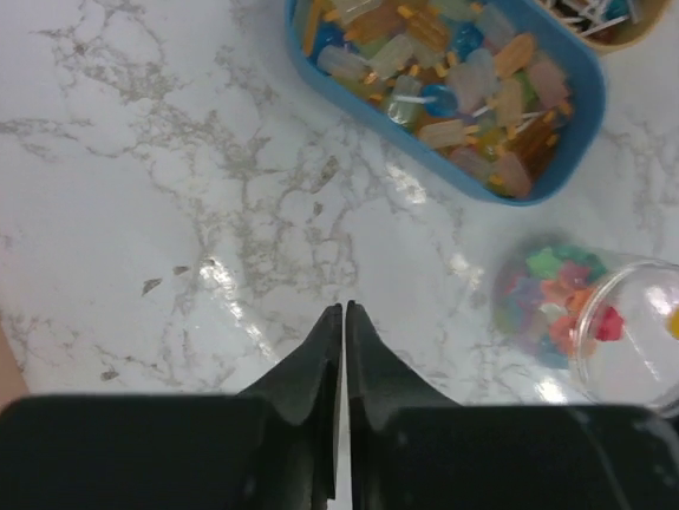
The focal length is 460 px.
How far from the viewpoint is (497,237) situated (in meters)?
0.314

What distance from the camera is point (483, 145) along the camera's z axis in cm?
28.4

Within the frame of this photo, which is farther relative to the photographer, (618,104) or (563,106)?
(618,104)

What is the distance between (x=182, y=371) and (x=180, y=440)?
283 millimetres

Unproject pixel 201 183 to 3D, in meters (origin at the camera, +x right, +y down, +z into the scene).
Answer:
(-0.083, -0.043, 0.279)

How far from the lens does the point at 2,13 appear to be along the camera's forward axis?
0.820 ft

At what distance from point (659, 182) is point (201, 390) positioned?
351 mm

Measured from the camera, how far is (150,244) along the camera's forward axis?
280mm

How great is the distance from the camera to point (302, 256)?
0.968 ft

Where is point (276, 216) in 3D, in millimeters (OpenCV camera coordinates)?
(-39, -24, 289)

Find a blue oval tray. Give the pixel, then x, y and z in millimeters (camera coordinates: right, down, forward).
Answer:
[587, 102], at (150, -93, 275)

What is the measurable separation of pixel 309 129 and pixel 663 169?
256 millimetres

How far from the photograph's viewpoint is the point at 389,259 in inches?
11.98

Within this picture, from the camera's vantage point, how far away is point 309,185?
0.289m

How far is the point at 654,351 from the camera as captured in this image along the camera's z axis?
352 mm

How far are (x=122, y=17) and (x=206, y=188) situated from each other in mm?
104

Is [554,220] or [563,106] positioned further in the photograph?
[554,220]

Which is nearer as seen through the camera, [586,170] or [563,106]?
[563,106]
